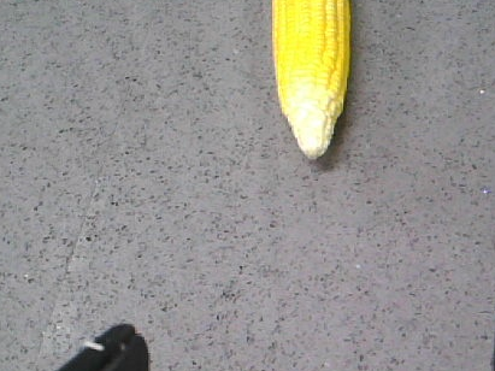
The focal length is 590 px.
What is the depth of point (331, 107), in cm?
33.0
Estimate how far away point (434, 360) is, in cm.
27.5
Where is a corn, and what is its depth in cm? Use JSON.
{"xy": [311, 3], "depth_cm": 36.2}
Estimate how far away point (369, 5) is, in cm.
43.6
